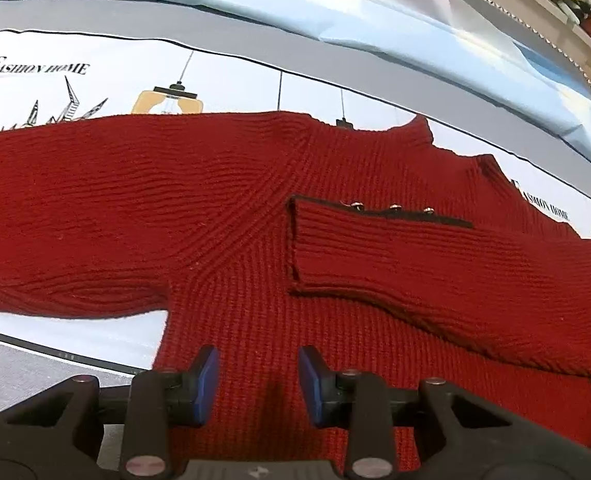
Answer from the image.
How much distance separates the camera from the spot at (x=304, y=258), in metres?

I'd say 0.248 metres.

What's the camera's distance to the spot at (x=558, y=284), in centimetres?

The depth is 31.3 centimetres.

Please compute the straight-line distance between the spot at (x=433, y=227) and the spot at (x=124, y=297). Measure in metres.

About 0.231 metres apart.

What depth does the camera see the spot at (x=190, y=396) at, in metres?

Its depth is about 0.091 metres.

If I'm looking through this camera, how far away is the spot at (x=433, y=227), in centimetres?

That's 29.4 centimetres.

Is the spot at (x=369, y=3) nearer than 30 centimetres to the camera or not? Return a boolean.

False

